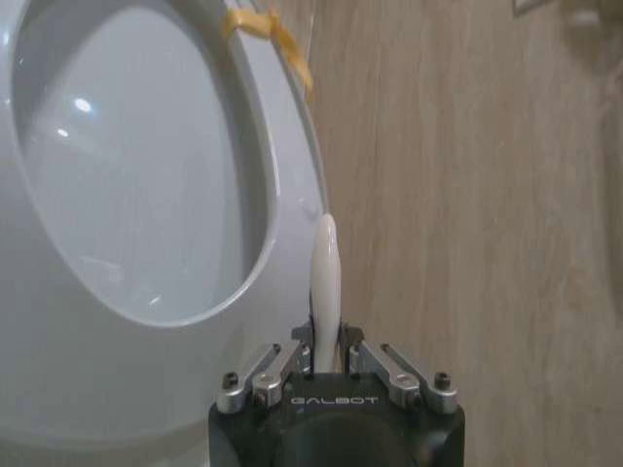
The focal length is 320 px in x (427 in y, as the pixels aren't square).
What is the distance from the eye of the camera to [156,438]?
0.727 ft

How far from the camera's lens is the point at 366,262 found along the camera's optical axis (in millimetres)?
673

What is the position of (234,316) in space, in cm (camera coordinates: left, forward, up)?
(6.3, 25.2, -4.7)

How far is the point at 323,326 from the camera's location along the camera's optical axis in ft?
0.678

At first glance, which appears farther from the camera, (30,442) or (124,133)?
(124,133)

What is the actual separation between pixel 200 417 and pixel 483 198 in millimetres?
514

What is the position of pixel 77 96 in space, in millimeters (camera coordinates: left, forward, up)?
(192, 256, 86)

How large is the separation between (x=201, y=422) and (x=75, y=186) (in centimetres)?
16.8

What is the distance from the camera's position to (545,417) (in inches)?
16.96

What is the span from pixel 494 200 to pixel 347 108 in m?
0.409

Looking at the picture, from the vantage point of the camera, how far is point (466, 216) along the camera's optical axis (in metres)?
0.559

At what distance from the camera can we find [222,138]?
37.2 cm

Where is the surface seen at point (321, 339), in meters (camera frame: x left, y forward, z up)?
(-0.006, 0.206, -0.050)

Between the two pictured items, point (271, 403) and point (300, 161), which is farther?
point (300, 161)

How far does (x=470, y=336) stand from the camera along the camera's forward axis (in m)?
0.513

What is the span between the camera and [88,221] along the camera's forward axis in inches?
9.60

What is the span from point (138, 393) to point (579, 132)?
0.620m

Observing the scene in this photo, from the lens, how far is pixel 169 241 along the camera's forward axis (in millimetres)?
296

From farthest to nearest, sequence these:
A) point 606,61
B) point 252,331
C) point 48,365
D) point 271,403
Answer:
point 606,61 > point 252,331 > point 48,365 > point 271,403

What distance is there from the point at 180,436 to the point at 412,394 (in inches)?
7.42

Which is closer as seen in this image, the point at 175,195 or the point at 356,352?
the point at 356,352

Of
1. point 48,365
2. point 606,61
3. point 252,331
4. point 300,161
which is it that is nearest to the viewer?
point 48,365

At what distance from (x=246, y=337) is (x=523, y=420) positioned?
1.390ft
